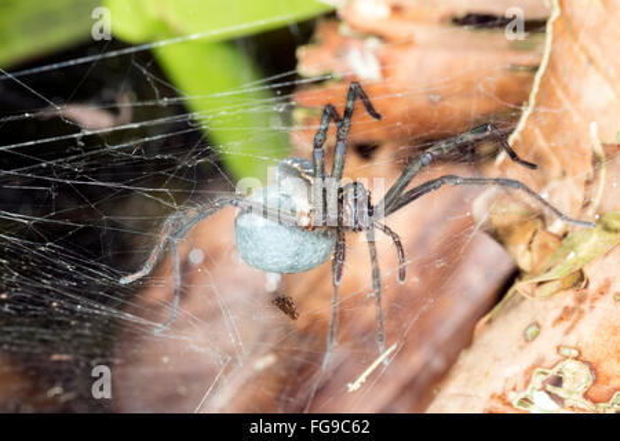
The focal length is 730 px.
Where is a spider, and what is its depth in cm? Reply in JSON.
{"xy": [327, 214], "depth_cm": 8.4}
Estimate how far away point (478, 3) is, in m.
0.097
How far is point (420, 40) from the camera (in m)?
0.100
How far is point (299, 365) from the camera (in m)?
0.097
